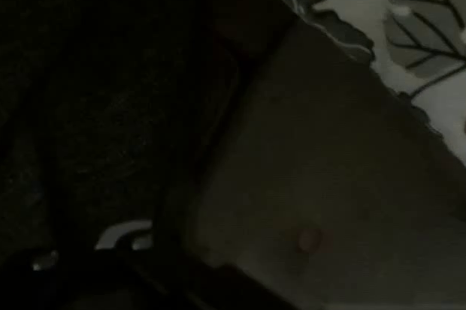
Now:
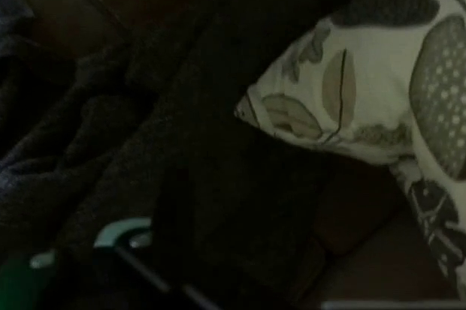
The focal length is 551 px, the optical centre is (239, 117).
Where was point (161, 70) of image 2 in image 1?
out of view
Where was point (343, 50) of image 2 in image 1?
out of view
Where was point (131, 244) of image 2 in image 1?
on the gripper
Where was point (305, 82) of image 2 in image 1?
out of view
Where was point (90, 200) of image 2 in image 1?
out of view
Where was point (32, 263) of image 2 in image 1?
on the gripper
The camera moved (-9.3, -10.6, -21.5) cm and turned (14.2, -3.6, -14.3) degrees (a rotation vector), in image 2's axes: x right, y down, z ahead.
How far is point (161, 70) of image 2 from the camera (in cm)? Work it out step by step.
Match in image 1: out of view, so can't triangulate
Depth by eye ≈ 58.3 cm
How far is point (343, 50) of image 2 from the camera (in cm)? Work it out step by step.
Match in image 1: out of view, so can't triangulate
Depth by eye ≈ 50.0 cm
